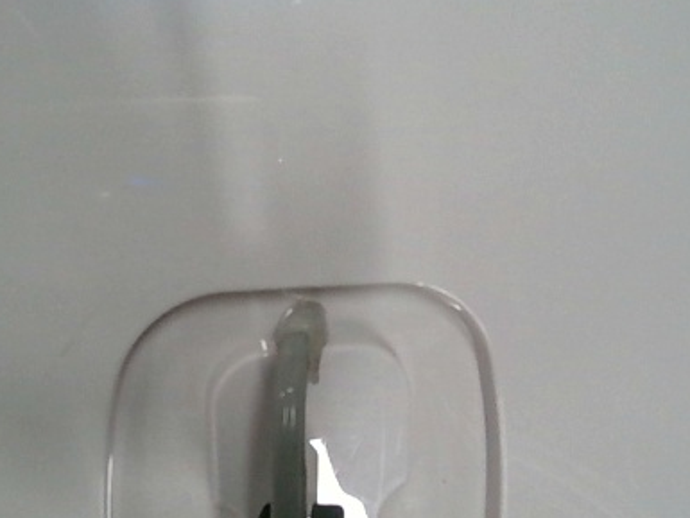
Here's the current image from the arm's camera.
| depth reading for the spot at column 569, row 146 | 161 millimeters |
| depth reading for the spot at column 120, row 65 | 136 millimeters |
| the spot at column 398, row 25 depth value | 147 millimeters |
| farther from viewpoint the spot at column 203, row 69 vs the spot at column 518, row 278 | the spot at column 518, row 278 |
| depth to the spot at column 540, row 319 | 166 millimeters |
